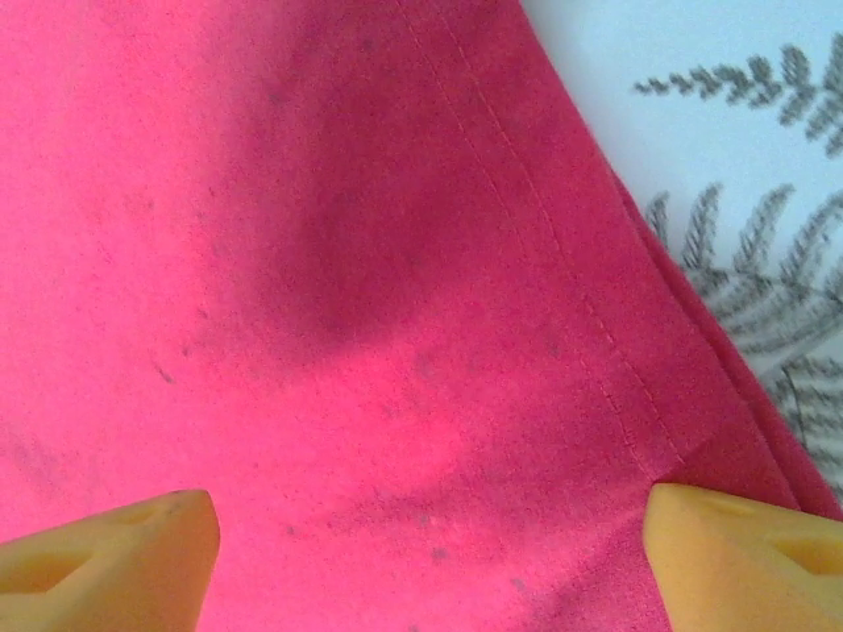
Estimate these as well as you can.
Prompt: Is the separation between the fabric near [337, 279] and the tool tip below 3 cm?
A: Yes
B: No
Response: B

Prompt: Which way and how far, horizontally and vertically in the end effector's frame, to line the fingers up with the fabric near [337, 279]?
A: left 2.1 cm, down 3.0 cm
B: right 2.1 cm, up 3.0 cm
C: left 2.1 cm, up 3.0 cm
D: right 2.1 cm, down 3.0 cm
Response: C

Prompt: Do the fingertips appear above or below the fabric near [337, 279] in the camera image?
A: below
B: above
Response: A

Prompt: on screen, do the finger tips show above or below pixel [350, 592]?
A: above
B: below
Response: A

